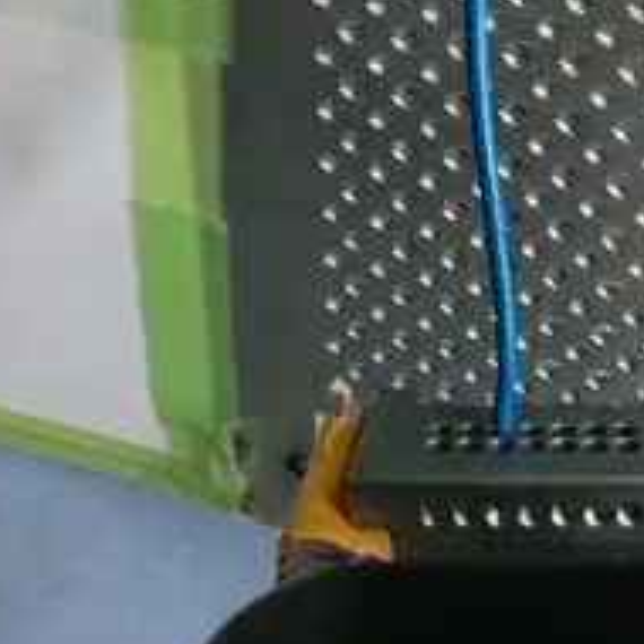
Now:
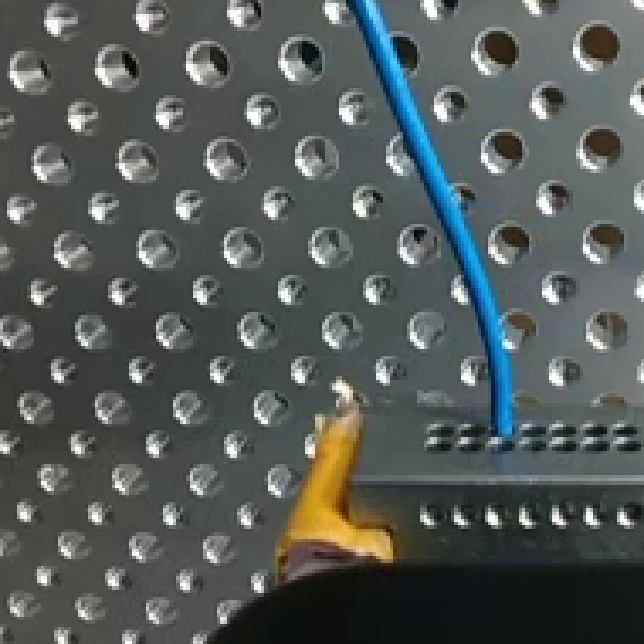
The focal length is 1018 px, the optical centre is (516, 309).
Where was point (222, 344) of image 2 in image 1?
[546, 67]
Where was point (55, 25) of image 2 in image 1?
out of view
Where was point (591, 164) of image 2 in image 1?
out of view
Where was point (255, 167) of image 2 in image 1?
out of view
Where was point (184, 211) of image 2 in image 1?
out of view
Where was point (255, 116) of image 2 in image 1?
out of view
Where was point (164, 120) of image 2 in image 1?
out of view
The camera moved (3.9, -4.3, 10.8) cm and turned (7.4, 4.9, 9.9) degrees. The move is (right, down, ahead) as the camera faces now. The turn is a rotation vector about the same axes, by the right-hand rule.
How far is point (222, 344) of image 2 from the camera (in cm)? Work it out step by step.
Match in image 1: (546, 67)
Lens distortion: small
With the camera's turn undone = (546, 67) rotated by (-7.4, -4.9, -9.9) degrees = (429, 207)
Disparity in x = 429 - 222 = 207 px
Pixels from centre = 429 - 516 = -87 px
Depth = (focal length * move right - pixels from centre * move ahead) / disparity = (1018 * 3.9 - (-87) * 10.8) / 207 = (3970.2 - (-939.6)) / 207 = 4909.8 / 207 = 23.7 cm
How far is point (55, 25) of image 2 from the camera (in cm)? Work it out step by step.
Match in image 1: out of view, so can't triangulate
Depth ~ 21.4 cm
